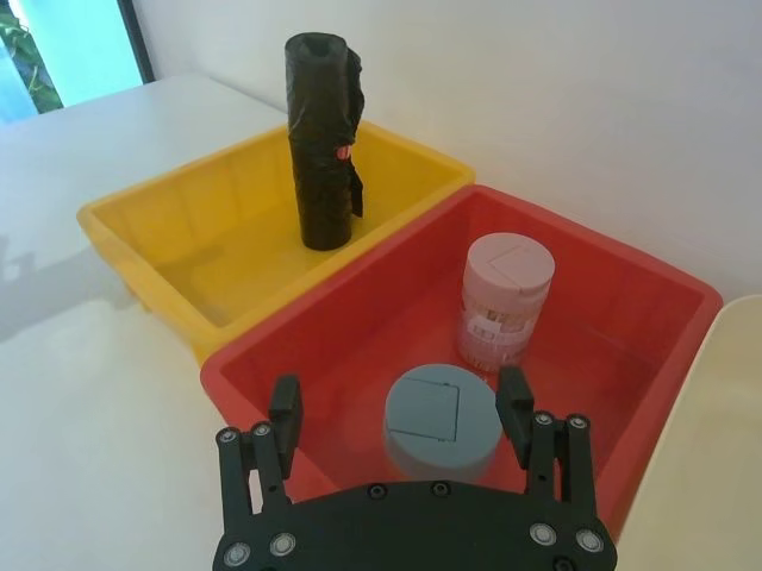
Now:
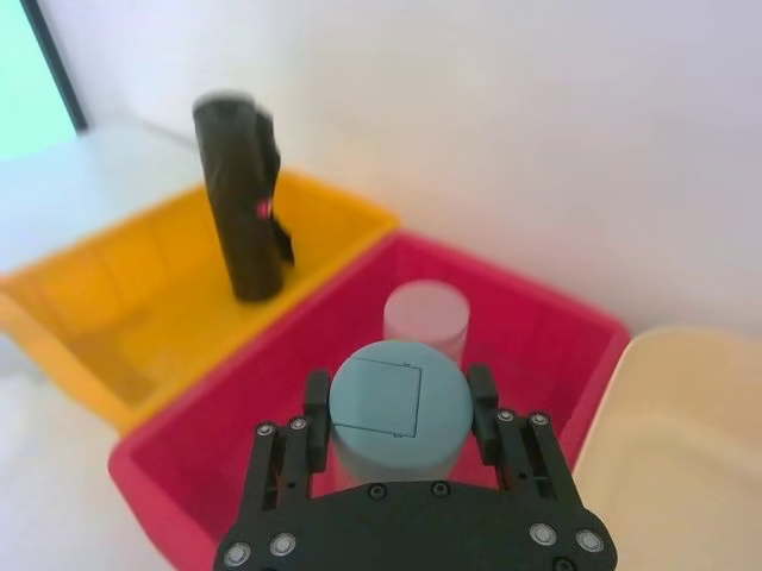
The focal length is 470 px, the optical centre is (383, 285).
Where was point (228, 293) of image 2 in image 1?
[296, 239]
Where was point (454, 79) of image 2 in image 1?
[547, 29]
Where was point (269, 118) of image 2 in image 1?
[358, 59]
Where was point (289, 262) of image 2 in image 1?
[358, 214]
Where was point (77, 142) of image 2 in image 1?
[149, 90]
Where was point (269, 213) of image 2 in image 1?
[347, 158]
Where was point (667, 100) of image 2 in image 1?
out of view
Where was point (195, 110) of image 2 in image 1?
[287, 43]
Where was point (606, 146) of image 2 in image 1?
[710, 103]
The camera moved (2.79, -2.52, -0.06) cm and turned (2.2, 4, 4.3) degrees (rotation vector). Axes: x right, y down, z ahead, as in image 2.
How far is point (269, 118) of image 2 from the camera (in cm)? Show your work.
Same point in image 1: (358, 59)
Lens distortion: small
Corrected for the turn = (358, 59) rotated by (-2.2, -4, -4.3) degrees = (310, 83)
Parallax in x = 310 - 269 = 41 px
Pixels from centre = 310 - 383 = -73 px
Depth = (focal length * move right - pixels from centre * move ahead) / parallax = (470 * 2.79 - (-73) * (-0.06)) / 41 = (1311.3 - 4.38) / 41 = 1306.92 / 41 = 31.9 cm
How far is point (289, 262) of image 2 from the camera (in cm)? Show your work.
Same point in image 1: (358, 214)
Lens distortion: small
Corrected for the turn = (358, 214) rotated by (-2.2, -4, -4.3) degrees = (321, 235)
Parallax in x = 321 - 289 = 32 px
Pixels from centre = 321 - 383 = -62 px
Depth = (focal length * move right - pixels from centre * move ahead) / parallax = (470 * 2.79 - (-62) * (-0.06)) / 32 = (1311.3 - 3.72) / 32 = 1307.58 / 32 = 40.9 cm
